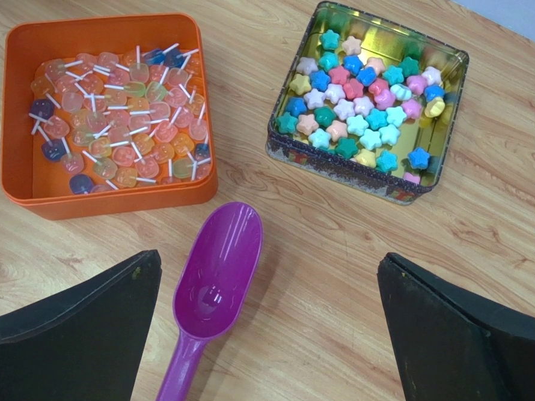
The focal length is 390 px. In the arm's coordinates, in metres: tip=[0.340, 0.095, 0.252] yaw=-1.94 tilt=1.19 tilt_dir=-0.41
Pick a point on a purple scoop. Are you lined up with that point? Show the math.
Purple scoop: pixel (221, 265)
Where the gripper would land if lowered vertically: (246, 301)
Error right in the picture ≈ -0.022 m
Error up in the picture ≈ 0.032 m
Picture right, in the arm's axes = (cos(yaw), sin(yaw)) = (cos(-1.94), sin(-1.94)) = (-0.361, -0.933)
Picture up, in the arm's axes = (-sin(yaw), cos(yaw)) = (0.933, -0.361)
Move = error right × picture right + error up × picture up = -0.022 × (-0.361, -0.933) + 0.032 × (0.933, -0.361) = (0.038, 0.009) m
Goal = tip + move = (0.340, 0.095) + (0.038, 0.009) = (0.378, 0.104) m
Distance to move = √(0.038² + 0.009²) = 0.039 m
Lined up (within 0.02 m)? 0.039 ≥ 0.02, so no
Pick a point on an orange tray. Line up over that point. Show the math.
Orange tray: pixel (45, 41)
Where the gripper would land if lowered vertically: (246, 301)
Error right in the picture ≈ -0.209 m
Error up in the picture ≈ 0.258 m
Picture right, in the arm's axes = (cos(yaw), sin(yaw)) = (cos(-1.94), sin(-1.94)) = (-0.361, -0.933)
Picture up, in the arm's axes = (-sin(yaw), cos(yaw)) = (0.933, -0.361)
Move = error right × picture right + error up × picture up = -0.209 × (-0.361, -0.933) + 0.258 × (0.933, -0.361) = (0.316, 0.102) m
Goal = tip + move = (0.340, 0.095) + (0.316, 0.102) = (0.656, 0.197) m
Distance to move = √(0.316² + 0.102²) = 0.332 m
Lined up before the move (within 0.02 m)? 0.332 ≥ 0.02, so no
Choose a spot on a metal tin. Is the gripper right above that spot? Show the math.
Metal tin: pixel (392, 41)
Where the gripper would land if lowered vertically: (246, 301)
Error right in the picture ≈ 0.157 m
Error up in the picture ≈ 0.283 m
Picture right, in the arm's axes = (cos(yaw), sin(yaw)) = (cos(-1.94), sin(-1.94)) = (-0.361, -0.933)
Picture up, in the arm's axes = (-sin(yaw), cos(yaw)) = (0.933, -0.361)
Move = error right × picture right + error up × picture up = 0.157 × (-0.361, -0.933) + 0.283 × (0.933, -0.361) = (0.207, -0.249) m
Goal = tip + move = (0.340, 0.095) + (0.207, -0.249) = (0.547, -0.154) m
Distance to move = √(0.207² + (-0.249)²) = 0.324 m
Lined up (within 0.02 m)? 0.324 ≥ 0.02, so no
